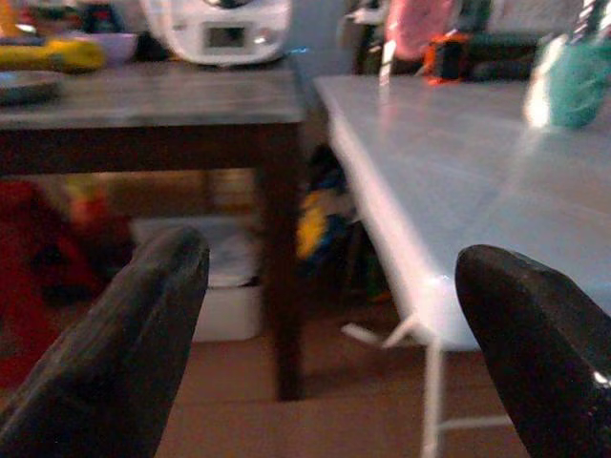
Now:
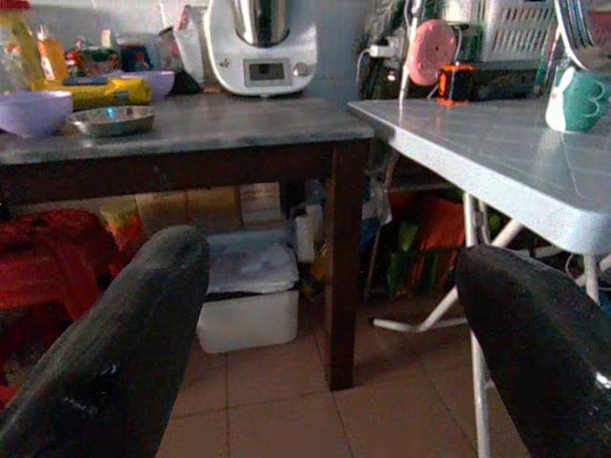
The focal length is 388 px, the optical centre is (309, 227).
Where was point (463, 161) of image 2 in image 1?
[365, 164]
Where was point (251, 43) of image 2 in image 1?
[213, 3]
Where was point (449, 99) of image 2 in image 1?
[434, 78]
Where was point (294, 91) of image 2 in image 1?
[255, 61]
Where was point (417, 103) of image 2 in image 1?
[396, 81]
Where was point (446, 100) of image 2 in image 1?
[431, 79]
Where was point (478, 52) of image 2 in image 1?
[487, 19]
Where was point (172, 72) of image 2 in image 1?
[134, 35]
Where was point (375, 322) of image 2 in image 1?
[347, 326]
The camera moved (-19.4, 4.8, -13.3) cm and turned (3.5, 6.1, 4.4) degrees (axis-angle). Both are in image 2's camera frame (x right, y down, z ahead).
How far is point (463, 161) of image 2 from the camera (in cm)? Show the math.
Match in image 1: (365, 164)
Lens distortion: small
Corrected for the turn = (365, 164) rotated by (-3.5, -6.1, -4.4) degrees = (319, 186)
Disparity in x = 319 - 463 = -144 px
Pixels from centre = 319 - 309 = 10 px
Depth = (focal length * move right - pixels from centre * move ahead) / disparity = (388 * (-19.4) - 10 * (-13.3)) / (-144) = (-7527.2 - (-133)) / (-144) = -7394.2 / (-144) = 51.3 cm
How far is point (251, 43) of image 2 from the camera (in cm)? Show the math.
Match in image 1: (213, 3)
Lens distortion: small
Corrected for the turn = (213, 3) rotated by (-3.5, -6.1, -4.4) degrees = (155, 36)
Disparity in x = 155 - 251 = -96 px
Pixels from centre = 155 - 309 = -154 px
Depth = (focal length * move right - pixels from centre * move ahead) / disparity = (388 * (-19.4) - (-154) * (-13.3)) / (-96) = (-7527.2 - 2048.2) / (-96) = -9575.4 / (-96) = 99.7 cm
